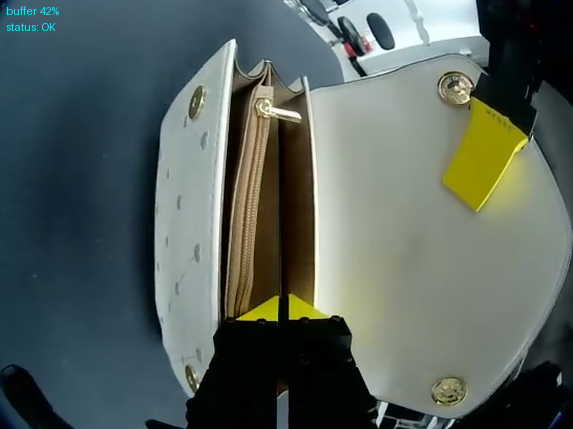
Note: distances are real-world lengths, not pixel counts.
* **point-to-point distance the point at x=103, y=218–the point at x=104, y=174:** 0.034 metres
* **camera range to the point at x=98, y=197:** 0.124 metres
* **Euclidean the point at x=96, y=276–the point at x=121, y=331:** 0.052 metres
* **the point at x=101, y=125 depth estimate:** 0.122 metres
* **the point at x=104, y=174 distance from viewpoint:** 0.128 metres
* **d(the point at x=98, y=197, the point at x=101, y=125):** 0.059 metres
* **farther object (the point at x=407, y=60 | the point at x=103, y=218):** The point at x=407, y=60
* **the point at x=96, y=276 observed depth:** 0.118 metres
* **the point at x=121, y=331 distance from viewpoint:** 0.127 metres
